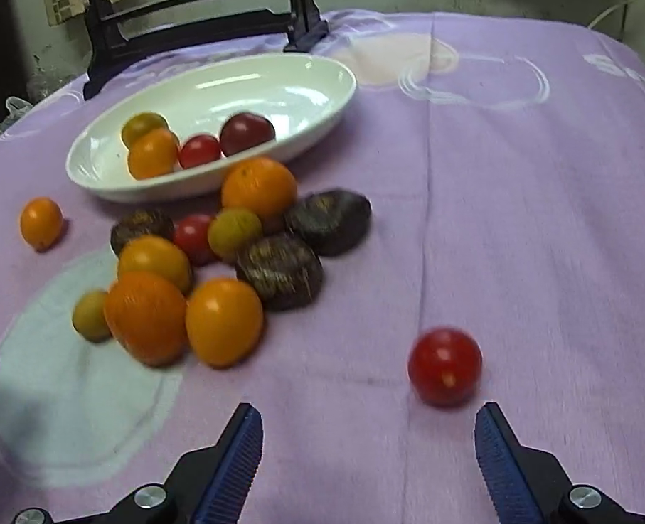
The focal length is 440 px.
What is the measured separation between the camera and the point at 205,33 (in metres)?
0.56

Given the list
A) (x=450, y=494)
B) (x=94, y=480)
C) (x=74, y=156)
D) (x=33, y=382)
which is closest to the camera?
(x=450, y=494)

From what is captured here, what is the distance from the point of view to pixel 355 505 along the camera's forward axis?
13.8 centimetres

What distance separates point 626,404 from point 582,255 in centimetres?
9.0

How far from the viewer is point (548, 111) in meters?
0.32

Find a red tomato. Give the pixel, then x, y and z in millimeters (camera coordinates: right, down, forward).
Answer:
[444,367], at (44, 38, 152)

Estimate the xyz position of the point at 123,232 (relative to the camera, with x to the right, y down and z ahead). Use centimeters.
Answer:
(-12.3, -2.0, 25.1)

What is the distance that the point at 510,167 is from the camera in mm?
272

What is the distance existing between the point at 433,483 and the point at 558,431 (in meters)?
0.05

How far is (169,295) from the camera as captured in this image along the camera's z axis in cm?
18.9

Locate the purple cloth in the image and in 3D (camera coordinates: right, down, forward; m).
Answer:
(582, 243), at (0.142, -0.013, 0.211)

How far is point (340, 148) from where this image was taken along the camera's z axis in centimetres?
32.1

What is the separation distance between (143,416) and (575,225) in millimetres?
250

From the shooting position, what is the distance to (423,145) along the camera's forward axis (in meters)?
0.31

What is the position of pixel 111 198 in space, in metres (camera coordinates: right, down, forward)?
(-0.146, -0.046, 0.276)

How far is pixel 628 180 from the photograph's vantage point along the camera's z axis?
24.8 cm

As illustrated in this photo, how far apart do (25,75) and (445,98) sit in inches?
69.06

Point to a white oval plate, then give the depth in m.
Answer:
(262, 90), 0.414 m

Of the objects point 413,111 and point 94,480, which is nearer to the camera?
point 94,480

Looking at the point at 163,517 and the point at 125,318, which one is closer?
the point at 163,517
